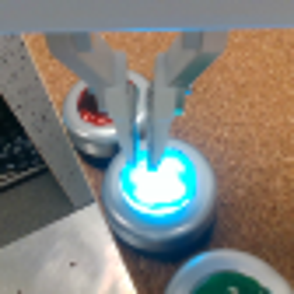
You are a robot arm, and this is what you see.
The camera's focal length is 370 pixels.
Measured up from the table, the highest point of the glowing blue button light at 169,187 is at 2 inches.
